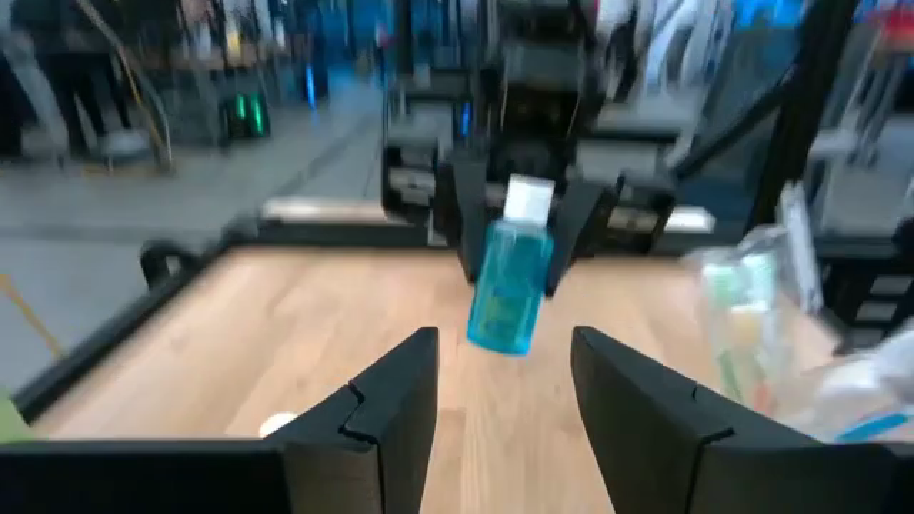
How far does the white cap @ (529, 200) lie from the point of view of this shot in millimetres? 232
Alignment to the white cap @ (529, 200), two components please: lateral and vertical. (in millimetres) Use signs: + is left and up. (-24, 5)
